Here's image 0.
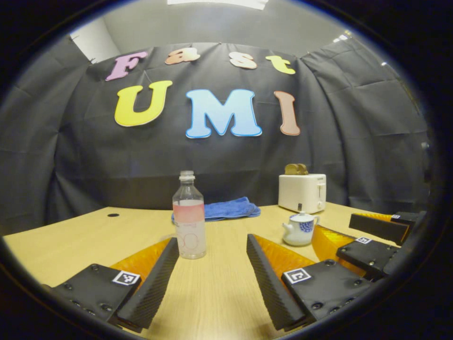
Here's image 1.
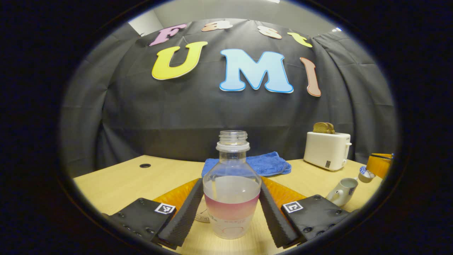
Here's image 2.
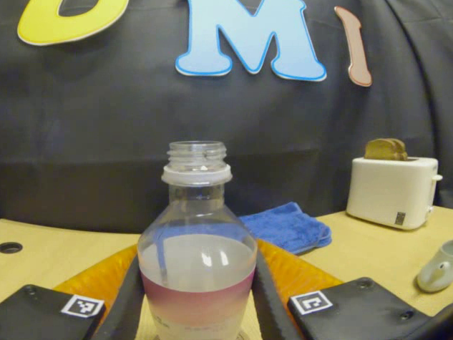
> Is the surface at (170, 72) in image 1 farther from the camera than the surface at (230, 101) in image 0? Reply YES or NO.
NO
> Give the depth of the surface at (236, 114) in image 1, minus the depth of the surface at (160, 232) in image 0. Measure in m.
0.111 m
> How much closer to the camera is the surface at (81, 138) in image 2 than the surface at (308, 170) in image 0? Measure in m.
0.382 m
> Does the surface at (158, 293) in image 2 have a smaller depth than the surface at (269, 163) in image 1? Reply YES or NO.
YES
